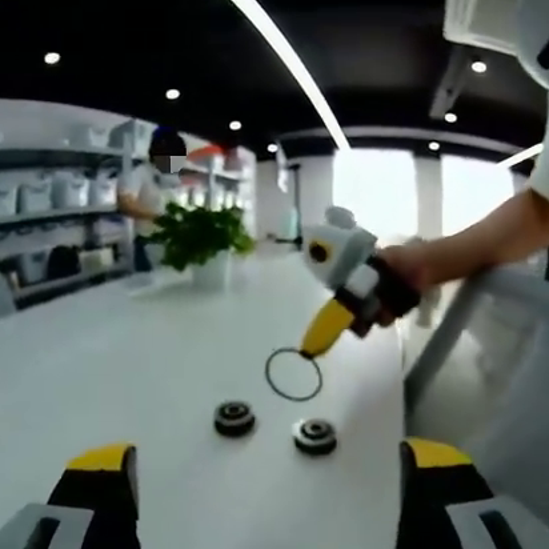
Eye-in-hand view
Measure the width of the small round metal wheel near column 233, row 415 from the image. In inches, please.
1.6 in.

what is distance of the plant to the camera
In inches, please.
33.6 in.

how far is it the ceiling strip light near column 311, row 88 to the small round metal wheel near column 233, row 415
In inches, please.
129.9 in.

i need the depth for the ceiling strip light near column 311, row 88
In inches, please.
90.7 in.

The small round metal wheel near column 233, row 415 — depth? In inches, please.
11.0 in.

